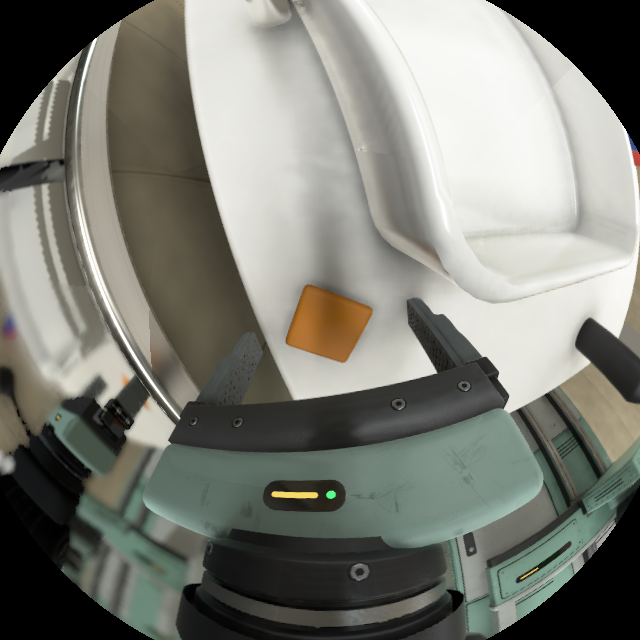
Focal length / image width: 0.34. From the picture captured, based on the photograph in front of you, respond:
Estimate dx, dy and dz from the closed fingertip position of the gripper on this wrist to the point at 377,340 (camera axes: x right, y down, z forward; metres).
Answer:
(0.038, 0.011, 0.015)

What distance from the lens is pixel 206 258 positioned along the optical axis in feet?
0.82

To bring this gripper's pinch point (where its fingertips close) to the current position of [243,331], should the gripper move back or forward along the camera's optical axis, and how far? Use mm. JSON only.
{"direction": "forward", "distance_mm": 166}

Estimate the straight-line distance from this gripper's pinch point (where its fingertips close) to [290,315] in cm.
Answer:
3.2

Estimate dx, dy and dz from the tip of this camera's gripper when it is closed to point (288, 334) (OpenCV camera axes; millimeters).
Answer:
(-31, 5, 8)

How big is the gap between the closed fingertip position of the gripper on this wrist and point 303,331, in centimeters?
2.0

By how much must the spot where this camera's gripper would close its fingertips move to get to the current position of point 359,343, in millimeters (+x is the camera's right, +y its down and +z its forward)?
(24, 13, 17)

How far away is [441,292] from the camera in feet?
0.48

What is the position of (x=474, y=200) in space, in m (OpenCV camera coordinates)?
(0.103, -0.080, 0.104)

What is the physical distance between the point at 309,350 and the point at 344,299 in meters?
0.05

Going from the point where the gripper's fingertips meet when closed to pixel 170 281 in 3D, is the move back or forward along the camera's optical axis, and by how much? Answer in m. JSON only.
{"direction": "forward", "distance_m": 0.028}

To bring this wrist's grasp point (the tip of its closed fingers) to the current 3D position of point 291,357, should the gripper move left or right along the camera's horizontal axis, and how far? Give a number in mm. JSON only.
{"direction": "left", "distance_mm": 31}

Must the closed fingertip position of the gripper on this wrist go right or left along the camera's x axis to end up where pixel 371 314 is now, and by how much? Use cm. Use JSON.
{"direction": "right", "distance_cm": 2.9}

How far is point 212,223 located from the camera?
270 millimetres

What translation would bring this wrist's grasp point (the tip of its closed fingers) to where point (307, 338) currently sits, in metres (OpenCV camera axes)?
(-0.017, 0.008, 0.007)

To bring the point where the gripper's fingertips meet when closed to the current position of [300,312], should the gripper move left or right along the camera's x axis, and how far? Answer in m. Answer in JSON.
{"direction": "left", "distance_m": 0.021}

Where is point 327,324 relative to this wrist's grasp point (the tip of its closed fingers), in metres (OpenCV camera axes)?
(-0.002, -0.002, 0.001)

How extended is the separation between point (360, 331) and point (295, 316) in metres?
0.05

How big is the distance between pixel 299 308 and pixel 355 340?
4.8cm

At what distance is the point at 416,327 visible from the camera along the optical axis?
5.03 inches
